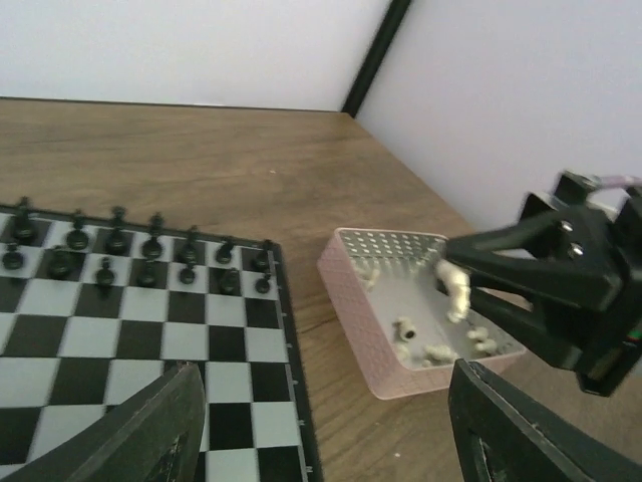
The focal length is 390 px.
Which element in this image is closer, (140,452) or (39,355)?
(140,452)

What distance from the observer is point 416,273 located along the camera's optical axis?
501 mm

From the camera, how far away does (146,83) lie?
565 millimetres

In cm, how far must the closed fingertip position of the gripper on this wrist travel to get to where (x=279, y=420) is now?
21.0

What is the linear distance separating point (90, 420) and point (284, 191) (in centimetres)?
35.1

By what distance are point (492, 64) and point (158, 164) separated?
0.553m

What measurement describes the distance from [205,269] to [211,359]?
0.090 meters

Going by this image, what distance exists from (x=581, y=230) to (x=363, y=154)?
0.531m

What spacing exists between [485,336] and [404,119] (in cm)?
50.0

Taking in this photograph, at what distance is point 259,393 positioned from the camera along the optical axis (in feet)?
0.953

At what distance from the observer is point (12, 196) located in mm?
350

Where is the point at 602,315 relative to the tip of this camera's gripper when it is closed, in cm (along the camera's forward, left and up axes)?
(9.1, -13.2, 0.1)

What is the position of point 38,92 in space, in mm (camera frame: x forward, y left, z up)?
(489, 361, 191)

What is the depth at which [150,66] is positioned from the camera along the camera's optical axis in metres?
0.552

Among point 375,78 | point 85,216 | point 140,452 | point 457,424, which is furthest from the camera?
point 375,78

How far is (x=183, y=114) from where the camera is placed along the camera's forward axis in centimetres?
56.5

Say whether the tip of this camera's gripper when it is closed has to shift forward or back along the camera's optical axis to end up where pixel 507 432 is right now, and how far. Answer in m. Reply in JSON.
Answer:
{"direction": "back", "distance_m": 0.027}

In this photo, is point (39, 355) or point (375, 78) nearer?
point (39, 355)

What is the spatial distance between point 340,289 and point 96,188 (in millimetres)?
269

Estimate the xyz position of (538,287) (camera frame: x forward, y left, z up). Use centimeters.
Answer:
(19.4, -10.6, -2.1)

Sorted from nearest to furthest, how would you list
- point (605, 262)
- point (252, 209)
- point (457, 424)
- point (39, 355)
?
point (457, 424)
point (605, 262)
point (39, 355)
point (252, 209)

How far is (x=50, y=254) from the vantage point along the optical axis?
1.000 feet

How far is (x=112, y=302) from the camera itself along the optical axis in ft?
0.968

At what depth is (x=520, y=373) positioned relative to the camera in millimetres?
446

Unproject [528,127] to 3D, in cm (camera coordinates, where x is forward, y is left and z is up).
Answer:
(63.1, -32.9, 19.0)

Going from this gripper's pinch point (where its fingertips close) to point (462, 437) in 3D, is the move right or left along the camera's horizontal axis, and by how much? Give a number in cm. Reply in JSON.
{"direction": "right", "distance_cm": 3.1}

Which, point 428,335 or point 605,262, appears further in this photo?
point 428,335
